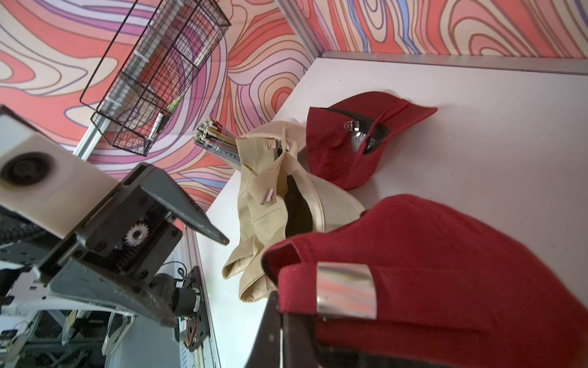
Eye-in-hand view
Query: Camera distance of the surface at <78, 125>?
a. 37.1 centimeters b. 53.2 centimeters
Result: b. 53.2 centimeters
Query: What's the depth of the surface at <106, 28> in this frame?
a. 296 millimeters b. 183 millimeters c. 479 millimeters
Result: c. 479 millimeters
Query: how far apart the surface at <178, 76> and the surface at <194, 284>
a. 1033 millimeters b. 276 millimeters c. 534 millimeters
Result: c. 534 millimeters
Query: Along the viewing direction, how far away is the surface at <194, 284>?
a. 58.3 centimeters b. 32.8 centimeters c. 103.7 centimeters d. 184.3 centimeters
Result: a. 58.3 centimeters
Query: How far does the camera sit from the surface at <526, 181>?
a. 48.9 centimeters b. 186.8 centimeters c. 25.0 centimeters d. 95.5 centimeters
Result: c. 25.0 centimeters
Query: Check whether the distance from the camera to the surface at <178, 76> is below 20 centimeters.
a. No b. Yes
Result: a. No
